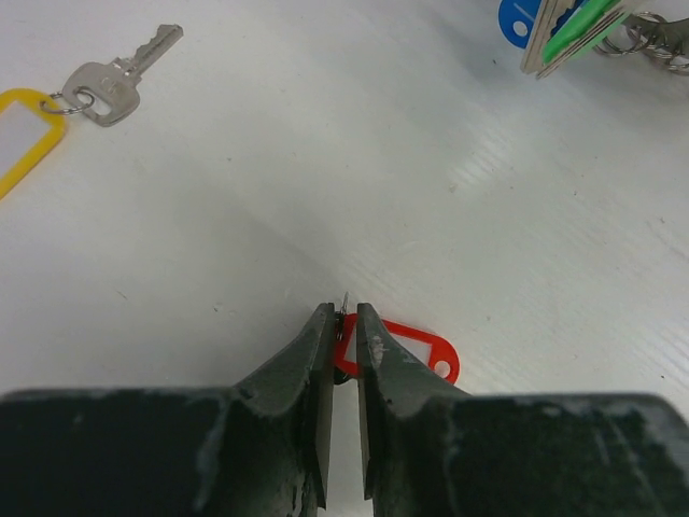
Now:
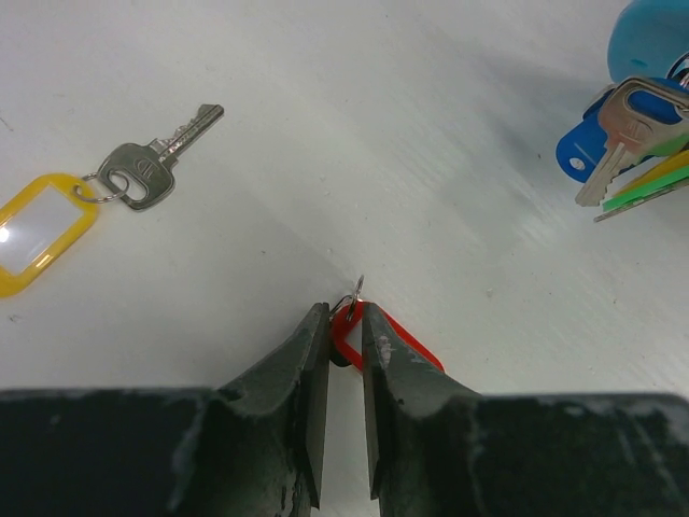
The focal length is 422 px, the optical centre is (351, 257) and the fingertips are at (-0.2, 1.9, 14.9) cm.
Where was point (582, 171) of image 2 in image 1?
[525, 36]
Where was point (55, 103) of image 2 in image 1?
[15, 28]
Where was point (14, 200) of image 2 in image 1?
out of view
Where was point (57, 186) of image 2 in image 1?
[24, 102]
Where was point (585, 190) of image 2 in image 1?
[527, 55]
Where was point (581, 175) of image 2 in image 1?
[524, 40]
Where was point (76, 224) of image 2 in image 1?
[45, 139]
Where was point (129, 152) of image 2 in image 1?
[93, 70]
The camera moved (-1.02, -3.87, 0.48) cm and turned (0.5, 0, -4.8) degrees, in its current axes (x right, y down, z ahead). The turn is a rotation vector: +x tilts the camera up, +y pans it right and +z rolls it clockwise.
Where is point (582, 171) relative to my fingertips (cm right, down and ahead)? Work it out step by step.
Match in image 1: (525, 36)
Lens distortion: small
With the camera's turn undone = (525, 36) rotated by (-0.5, 0, 4.8) degrees = (542, 56)
Parallax in y = 56 - 171 = -115 px
Pixels from centre = 56 - 257 = -201 px
Depth = (focal length × move down - pixels from centre × move ahead) / parallax = (422 × (-3.87) - (-201) × 0.48) / (-115) = (-1633.14 - (-96.48)) / (-115) = -1536.66 / (-115) = 13.4 cm
Right of the camera = (x - centre x) × depth / focal length = (582 - 351) × 13.4 / 422 = 7.3 cm
Down from the camera = (y - centre y) × depth / focal length = (171 - 257) × 13.4 / 422 = -2.7 cm
From the fingertips = (right, down, depth) - fingertips = (7.3, -2.7, 13.4) - (-0.2, 1.9, 14.9) = (7.5, -4.6, -1.5) cm
Is that point where the fingertips would close? no
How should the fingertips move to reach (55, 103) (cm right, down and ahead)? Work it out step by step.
Match in image 1: (15, 28)
Lens distortion: small
With the camera's turn undone = (15, 28) rotated by (-0.5, 0, 4.8) degrees = (37, 6)
Parallax in y = 6 - 103 = -97 px
Pixels from centre = 6 - 257 = -251 px
Depth = (focal length × move down - pixels from centre × move ahead) / parallax = (422 × (-3.87) - (-251) × 0.48) / (-97) = (-1633.14 - (-120.48)) / (-97) = -1512.66 / (-97) = 15.6 cm
Right of the camera ≈ -11.1 cm
Down from the camera ≈ -5.8 cm
From the fingertips = (right, down, depth) - fingertips = (-11.1, -5.8, 15.6) - (-0.2, 1.9, 14.9) = (-10.9, -7.7, 0.7) cm
Is that point where the fingertips would close? no
